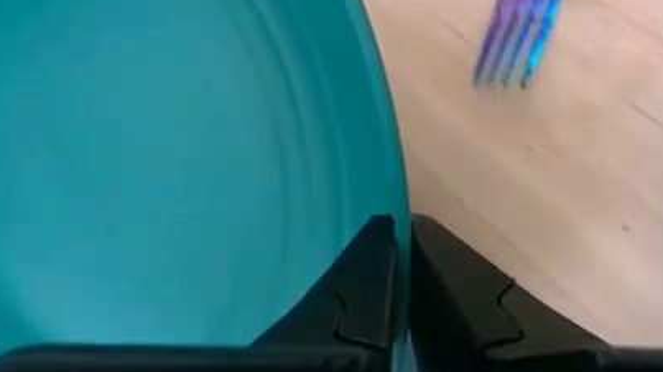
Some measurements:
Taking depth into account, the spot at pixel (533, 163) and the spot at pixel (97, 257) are 17 centimetres apart.
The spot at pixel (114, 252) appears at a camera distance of 17 centimetres.
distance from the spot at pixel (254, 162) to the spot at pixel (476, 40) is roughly 13 centimetres
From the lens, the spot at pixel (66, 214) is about 18 centimetres away.
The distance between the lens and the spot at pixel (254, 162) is 15 centimetres.
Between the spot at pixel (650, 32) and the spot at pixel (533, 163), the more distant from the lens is the spot at pixel (533, 163).
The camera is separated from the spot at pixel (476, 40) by 23 centimetres.
